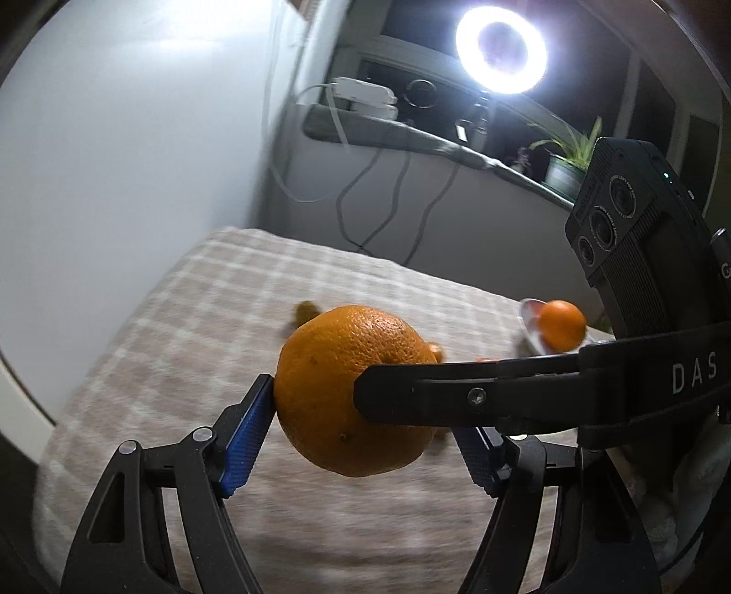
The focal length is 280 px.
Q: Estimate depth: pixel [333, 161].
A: approx. 55.2 cm
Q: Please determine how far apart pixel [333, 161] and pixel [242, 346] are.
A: approx. 48.2 cm
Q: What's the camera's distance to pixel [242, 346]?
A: approx. 21.6 cm
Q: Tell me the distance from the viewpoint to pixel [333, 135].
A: approx. 51.4 cm
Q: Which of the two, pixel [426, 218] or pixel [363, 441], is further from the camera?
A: pixel [426, 218]
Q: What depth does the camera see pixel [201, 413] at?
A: approx. 15.8 cm
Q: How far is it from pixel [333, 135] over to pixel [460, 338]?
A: approx. 47.8 cm
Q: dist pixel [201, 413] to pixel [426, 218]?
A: approx. 60.3 cm
